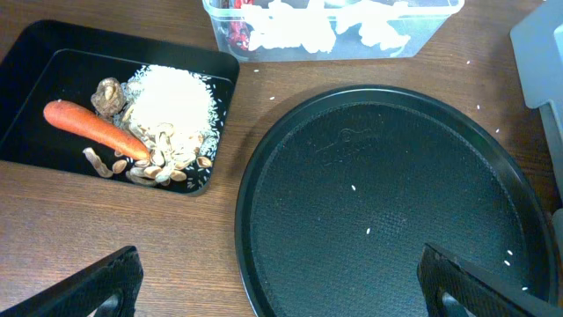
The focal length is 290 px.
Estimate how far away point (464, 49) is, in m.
0.454
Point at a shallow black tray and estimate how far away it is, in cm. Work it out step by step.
Position in the image: (376, 161)
Endpoints: (236, 207), (534, 194)
Size in pixels = sqrt((534 - 236)**2 + (207 - 194)**2) = 298 px
True size ~ 35.9 cm
Distance = focal length * true size / size in pixels = 290 * 35.9 / 298 = 34.9 cm
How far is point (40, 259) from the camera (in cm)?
29.2
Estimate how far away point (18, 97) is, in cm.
34.5
